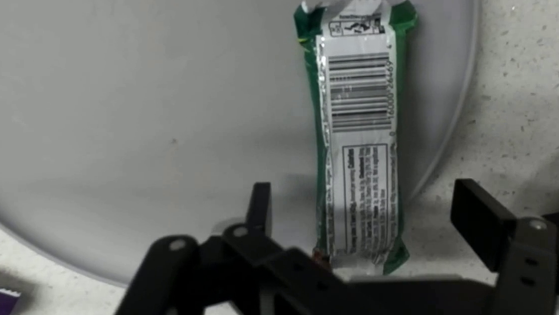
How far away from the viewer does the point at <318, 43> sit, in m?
0.151 m
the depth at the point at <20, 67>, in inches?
7.1 in
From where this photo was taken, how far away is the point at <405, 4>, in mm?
149 mm
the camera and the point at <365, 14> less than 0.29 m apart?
Yes
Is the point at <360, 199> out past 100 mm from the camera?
Yes
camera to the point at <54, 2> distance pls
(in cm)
16.9 cm
